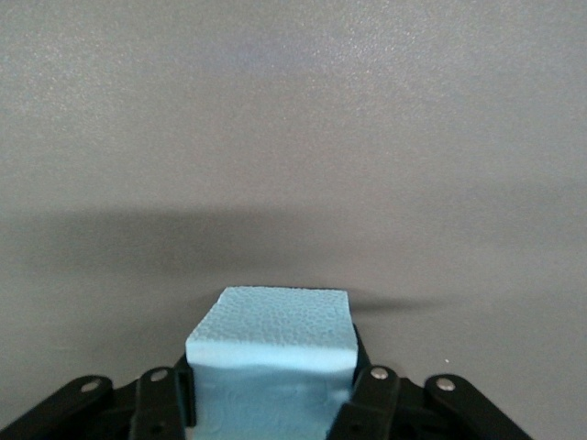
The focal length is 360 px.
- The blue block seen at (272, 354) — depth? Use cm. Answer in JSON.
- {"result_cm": 11.7}
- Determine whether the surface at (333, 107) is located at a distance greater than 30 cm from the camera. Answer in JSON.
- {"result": false}
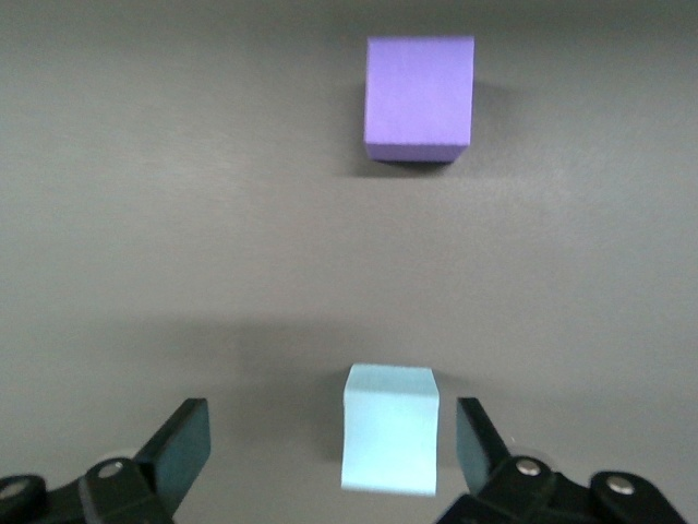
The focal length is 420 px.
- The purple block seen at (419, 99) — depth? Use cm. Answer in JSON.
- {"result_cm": 24.5}
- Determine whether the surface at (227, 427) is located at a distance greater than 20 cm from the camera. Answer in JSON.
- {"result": true}
